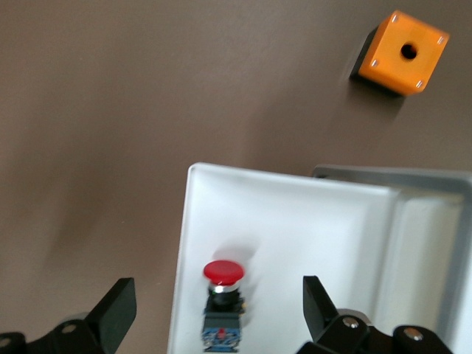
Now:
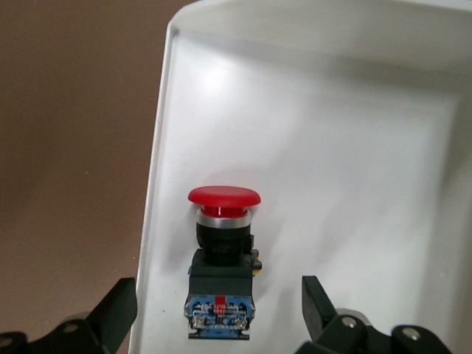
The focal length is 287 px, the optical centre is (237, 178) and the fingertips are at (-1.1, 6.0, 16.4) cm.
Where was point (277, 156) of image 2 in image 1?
[256, 242]
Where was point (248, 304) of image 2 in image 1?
[237, 333]
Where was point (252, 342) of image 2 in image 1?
[241, 352]
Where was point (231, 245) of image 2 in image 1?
[227, 300]
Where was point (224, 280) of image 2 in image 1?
[223, 320]
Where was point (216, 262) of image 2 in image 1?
[219, 309]
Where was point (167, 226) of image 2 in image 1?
[189, 284]
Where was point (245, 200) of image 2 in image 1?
[236, 276]
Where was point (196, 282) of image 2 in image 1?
[208, 320]
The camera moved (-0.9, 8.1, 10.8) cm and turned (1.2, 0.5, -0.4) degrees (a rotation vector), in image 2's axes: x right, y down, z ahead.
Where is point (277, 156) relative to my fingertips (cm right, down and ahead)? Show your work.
Same point in image 1: (256, 242)
Lens distortion: small
Without the rotation = (256, 242) rotated by (-1.2, -0.5, 0.4) degrees = (253, 248)
Disparity in y = 248 - 156 = 92 px
Pixels from centre = 248 - 178 = 70 px
Depth = (focal length * move down - pixels from centre * move ahead) / disparity = (287 * 8.1 - 70 * 10.8) / 92 = (2324.7 - 756) / 92 = 1568.7 / 92 = 17.1 cm
Right of the camera = (x - centre x) * depth / focal length = (277 - 237) * 17.1 / 287 = 2.4 cm
Down from the camera = (y - centre y) * depth / focal length = (156 - 178) * 17.1 / 287 = -1.3 cm
From the fingertips = (right, down, depth) - fingertips = (2.4, -1.3, 17.1) - (-1.1, 6.0, 16.4) = (3.5, -7.3, 0.7) cm
Between the fingers? no
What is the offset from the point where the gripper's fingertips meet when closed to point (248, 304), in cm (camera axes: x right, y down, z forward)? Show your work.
Same point in image 1: (237, 333)
Lens distortion: small
Without the rotation = (237, 333) rotated by (-1.2, -0.5, 0.4) degrees = (233, 341)
Disparity in y = 341 - 304 = 37 px
Pixels from centre = 341 - 178 = 163 px
Depth = (focal length * move down - pixels from centre * move ahead) / disparity = (287 * 8.1 - 163 * 10.8) / 37 = (2324.7 - 1760.4) / 37 = 564.3 / 37 = 15.3 cm
Right of the camera = (x - centre x) * depth / focal length = (248 - 237) * 15.3 / 287 = 0.6 cm
Down from the camera = (y - centre y) * depth / focal length = (304 - 178) * 15.3 / 287 = 6.7 cm
From the fingertips = (right, down, depth) - fingertips = (0.6, 6.7, 15.3) - (-1.1, 6.0, 16.4) = (1.7, 0.7, -1.1) cm
Between the fingers? yes
